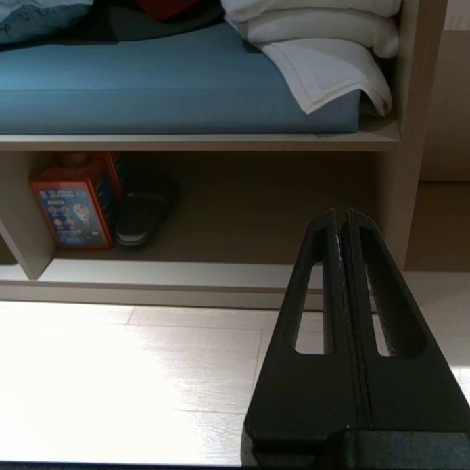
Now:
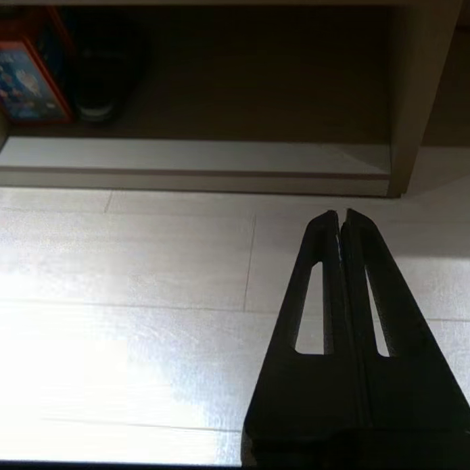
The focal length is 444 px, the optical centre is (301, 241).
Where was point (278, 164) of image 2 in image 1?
[284, 282]
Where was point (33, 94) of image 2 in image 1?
[83, 223]
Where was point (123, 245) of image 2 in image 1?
[141, 352]
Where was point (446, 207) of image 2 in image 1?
[434, 321]
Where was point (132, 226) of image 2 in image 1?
[151, 336]
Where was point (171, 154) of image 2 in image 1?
[192, 273]
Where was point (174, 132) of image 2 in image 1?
[195, 256]
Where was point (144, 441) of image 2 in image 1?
out of view
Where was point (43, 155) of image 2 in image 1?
[81, 273]
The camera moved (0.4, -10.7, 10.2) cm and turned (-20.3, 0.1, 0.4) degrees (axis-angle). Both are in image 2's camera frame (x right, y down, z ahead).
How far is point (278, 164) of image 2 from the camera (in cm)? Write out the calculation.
Match in image 1: (284, 282)
Lens distortion: small
Without the rotation = (284, 282) rotated by (20.3, -0.1, -0.4) degrees = (282, 122)
Parallax in y = 122 - 164 = -42 px
Pixels from centre = 122 - 241 = -119 px
Depth = (focal length * move down - pixels from centre * move ahead) / parallax = (444 * (-10.7) - (-119) * 10.2) / (-42) = (-4750.8 - (-1213.8)) / (-42) = -3537 / (-42) = 84.2 cm
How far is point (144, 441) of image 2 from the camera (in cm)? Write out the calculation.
Match in image 1: out of view, so can't triangulate
Estimated depth: about 69.6 cm
